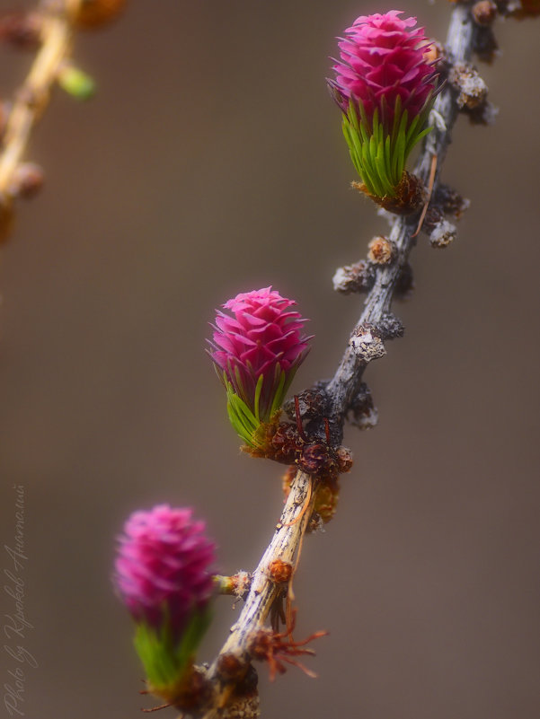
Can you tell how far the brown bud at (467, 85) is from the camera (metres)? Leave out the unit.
0.128
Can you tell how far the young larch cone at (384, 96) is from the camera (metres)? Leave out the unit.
0.115
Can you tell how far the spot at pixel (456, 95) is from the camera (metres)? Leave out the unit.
0.131
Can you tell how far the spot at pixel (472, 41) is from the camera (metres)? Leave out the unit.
0.133
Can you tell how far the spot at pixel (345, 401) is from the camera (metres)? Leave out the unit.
0.125
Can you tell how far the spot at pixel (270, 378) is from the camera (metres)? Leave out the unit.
0.117
